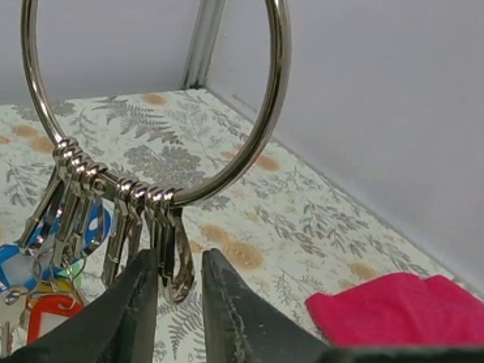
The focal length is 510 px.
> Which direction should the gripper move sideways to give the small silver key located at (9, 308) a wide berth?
right
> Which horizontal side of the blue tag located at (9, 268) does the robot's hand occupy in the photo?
right
